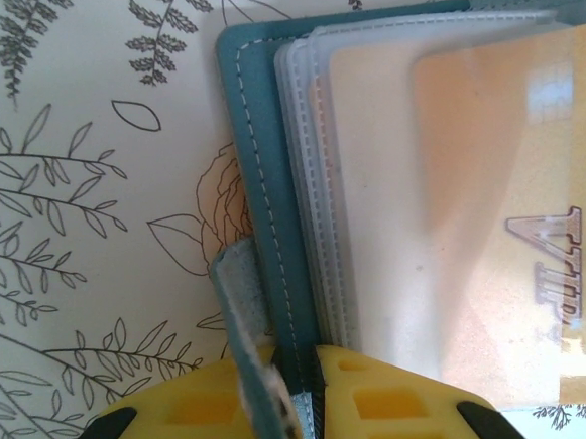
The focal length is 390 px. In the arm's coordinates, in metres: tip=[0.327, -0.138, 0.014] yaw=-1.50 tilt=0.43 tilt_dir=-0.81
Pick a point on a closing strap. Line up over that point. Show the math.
Closing strap: pixel (237, 319)
Spot straight below the gripper: (296, 362)
Offset right in the picture ≈ -0.015 m
Offset up in the picture ≈ 0.016 m
Picture right, in the arm's axes = (cos(yaw), sin(yaw)) = (cos(-1.50), sin(-1.50)) = (0.071, -0.997)
Picture up, in the arm's axes = (-sin(yaw), cos(yaw)) = (0.997, 0.071)
Move = offset right × picture right + offset up × picture up = -0.015 × (0.071, -0.997) + 0.016 × (0.997, 0.071) = (0.015, 0.016) m
New position = tip + move = (0.327, -0.138) + (0.015, 0.016) = (0.342, -0.122) m
Distance to move = √(0.015² + 0.016²) = 0.022 m
Already lined up (within 0.02 m)? 0.022 ≥ 0.02, so no
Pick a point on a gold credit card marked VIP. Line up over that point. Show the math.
Gold credit card marked VIP: pixel (497, 229)
Spot straight below the gripper: (296, 362)
Offset right in the picture ≈ 0.040 m
Offset up in the picture ≈ 0.032 m
Picture right, in the arm's axes = (cos(yaw), sin(yaw)) = (cos(-1.50), sin(-1.50)) = (0.071, -0.997)
Picture up, in the arm's axes = (-sin(yaw), cos(yaw)) = (0.997, 0.071)
Move = offset right × picture right + offset up × picture up = 0.040 × (0.071, -0.997) + 0.032 × (0.997, 0.071) = (0.035, -0.038) m
New position = tip + move = (0.327, -0.138) + (0.035, -0.038) = (0.362, -0.176) m
Distance to move = √(0.035² + (-0.038)²) = 0.052 m
Already lined up (within 0.02 m)? 0.052 ≥ 0.02, so no
